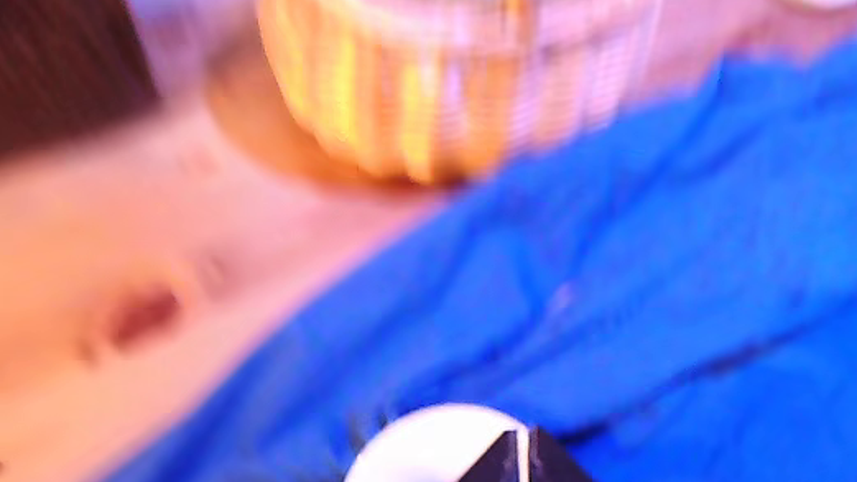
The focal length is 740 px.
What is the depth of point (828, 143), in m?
0.42
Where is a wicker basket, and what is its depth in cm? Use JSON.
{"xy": [423, 88], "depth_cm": 35.3}
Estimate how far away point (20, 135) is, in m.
0.41
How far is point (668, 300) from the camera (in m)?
0.36
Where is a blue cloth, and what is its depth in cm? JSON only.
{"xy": [744, 293], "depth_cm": 36.1}
